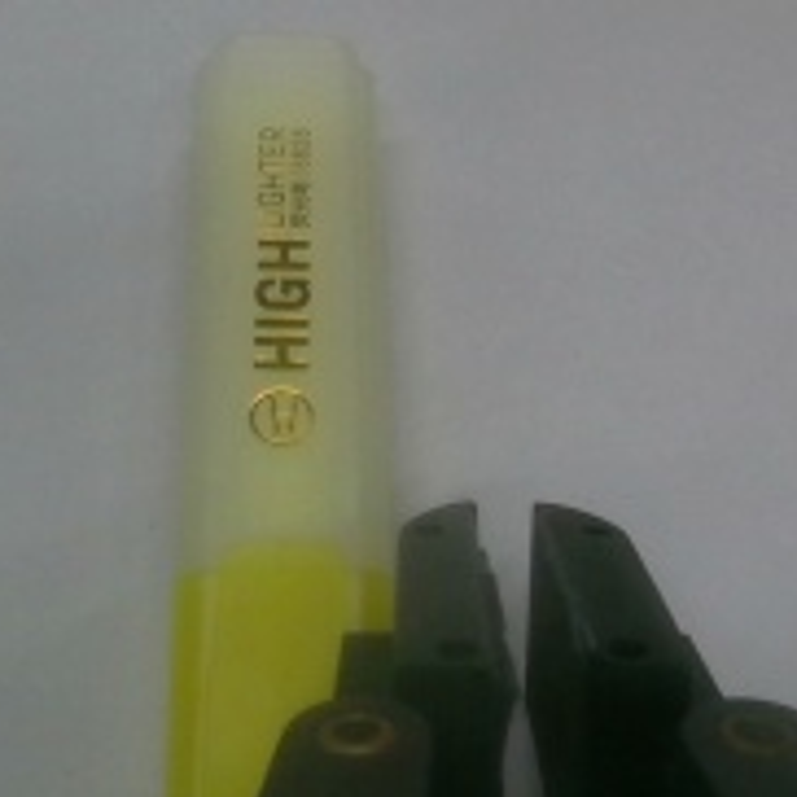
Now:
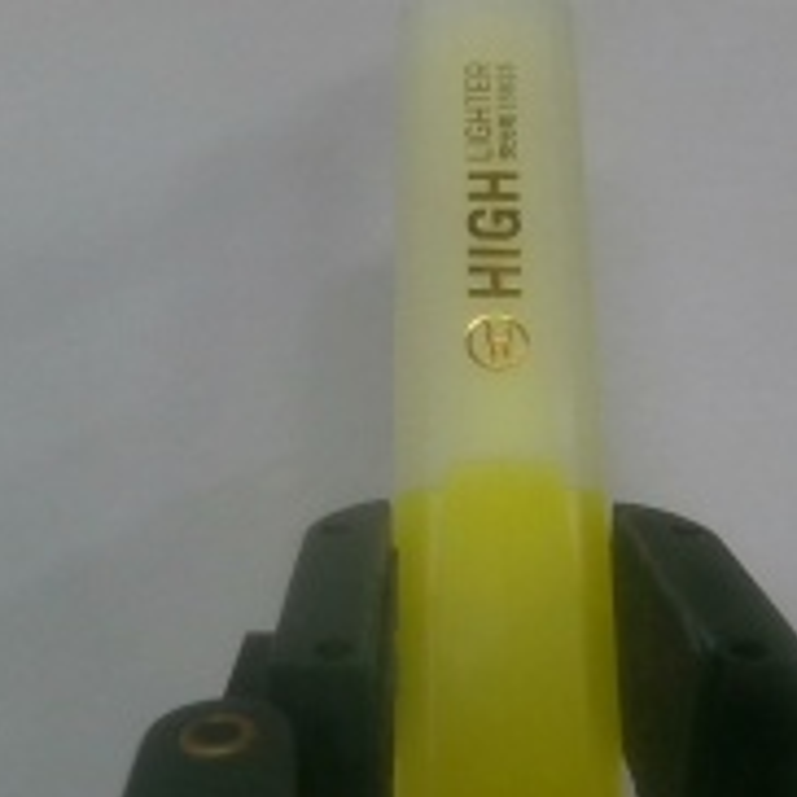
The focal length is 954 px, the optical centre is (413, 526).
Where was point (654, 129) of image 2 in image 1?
out of view
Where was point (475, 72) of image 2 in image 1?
moved
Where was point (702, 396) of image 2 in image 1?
out of view
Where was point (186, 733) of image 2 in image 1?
on the gripper
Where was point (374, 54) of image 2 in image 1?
out of view
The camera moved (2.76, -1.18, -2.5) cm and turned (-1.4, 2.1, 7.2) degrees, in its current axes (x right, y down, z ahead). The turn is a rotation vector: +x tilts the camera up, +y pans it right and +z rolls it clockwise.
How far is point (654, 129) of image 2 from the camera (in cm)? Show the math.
In image 1: out of view, so can't triangulate
Depth ≈ 19.1 cm
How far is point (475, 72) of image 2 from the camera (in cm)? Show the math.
In image 1: it moved, so can't triangulate
Depth ≈ 11.9 cm
